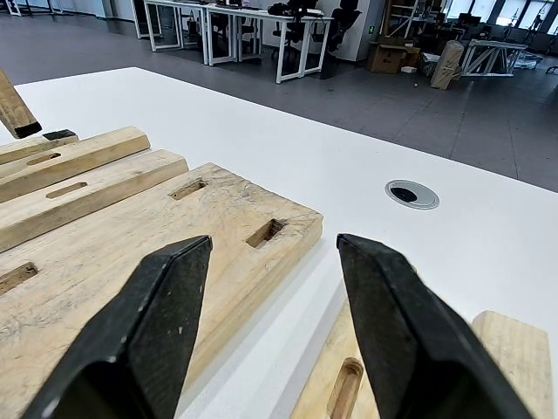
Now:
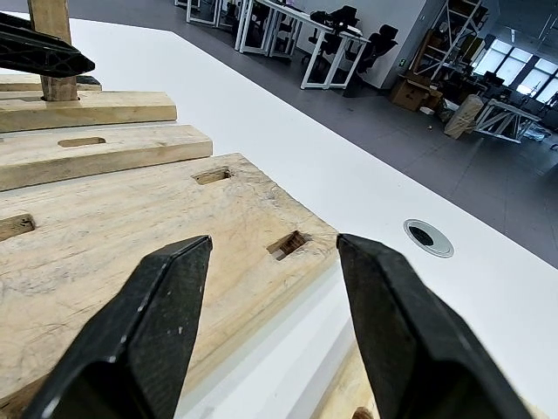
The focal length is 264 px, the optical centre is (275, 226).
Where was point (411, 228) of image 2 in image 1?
[392, 189]
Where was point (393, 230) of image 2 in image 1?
[376, 197]
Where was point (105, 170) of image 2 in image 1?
[93, 209]
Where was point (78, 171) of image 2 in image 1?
[69, 216]
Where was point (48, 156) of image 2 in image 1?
[39, 210]
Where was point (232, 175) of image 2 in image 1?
[206, 184]
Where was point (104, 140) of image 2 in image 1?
[85, 184]
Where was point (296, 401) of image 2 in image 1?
[296, 368]
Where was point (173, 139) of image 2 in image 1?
[147, 166]
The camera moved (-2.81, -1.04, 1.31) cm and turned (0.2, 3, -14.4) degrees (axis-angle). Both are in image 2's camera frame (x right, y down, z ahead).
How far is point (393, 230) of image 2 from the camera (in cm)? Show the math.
In image 1: (376, 197)
Lens distortion: small
Without the rotation = (376, 197) rotated by (-0.2, -3, 14.4) degrees = (364, 222)
Parallax in x = 364 - 393 = -29 px
Pixels from centre = 364 - 275 = 89 px
Depth = (focal length * move right - pixels from centre * move ahead) / parallax = (264 * (-2.81) - 89 * 1.31) / (-29) = (-741.84 - 116.59) / (-29) = -858.43 / (-29) = 29.6 cm
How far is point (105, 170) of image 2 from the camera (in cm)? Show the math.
In image 1: (93, 209)
Lens distortion: small
Without the rotation = (93, 209) rotated by (-0.2, -3, 14.4) degrees = (82, 161)
Parallax in x = 82 - 105 = -23 px
Pixels from centre = 82 - 275 = -193 px
Depth = (focal length * move right - pixels from centre * move ahead) / parallax = (264 * (-2.81) - (-193) * 1.31) / (-23) = (-741.84 - (-252.83)) / (-23) = -489.01 / (-23) = 21.3 cm
